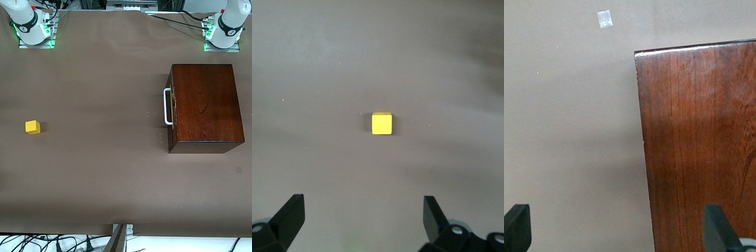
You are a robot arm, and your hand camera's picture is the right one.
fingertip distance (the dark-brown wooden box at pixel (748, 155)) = 25.0 centimetres
